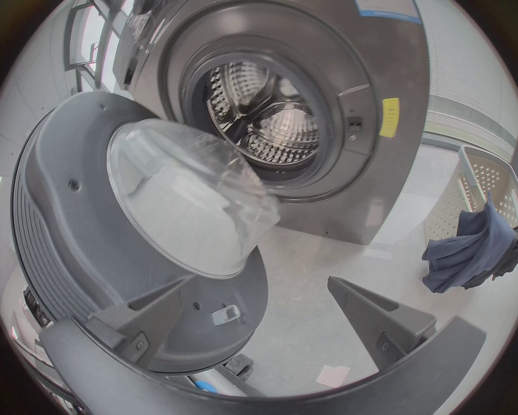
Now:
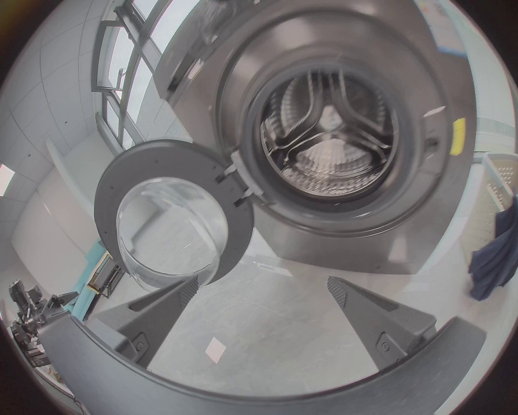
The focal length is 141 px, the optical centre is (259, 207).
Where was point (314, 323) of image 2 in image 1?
[271, 276]
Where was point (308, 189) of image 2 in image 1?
[261, 157]
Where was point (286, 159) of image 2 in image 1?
[251, 125]
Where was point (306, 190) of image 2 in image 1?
[257, 158]
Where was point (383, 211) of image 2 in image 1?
[314, 183]
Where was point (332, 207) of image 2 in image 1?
[275, 175]
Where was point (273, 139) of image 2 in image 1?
[236, 106]
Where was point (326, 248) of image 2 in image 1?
[278, 211]
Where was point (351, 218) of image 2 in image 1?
[287, 187]
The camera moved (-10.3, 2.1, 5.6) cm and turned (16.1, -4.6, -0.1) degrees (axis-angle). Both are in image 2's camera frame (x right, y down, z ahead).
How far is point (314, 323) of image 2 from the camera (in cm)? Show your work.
Same point in image 1: (271, 276)
Lens distortion: too large to triangulate
Depth: about 37.6 cm
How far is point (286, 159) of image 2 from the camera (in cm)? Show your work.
Same point in image 1: (251, 125)
Lens distortion: too large to triangulate
Depth: about 58.2 cm
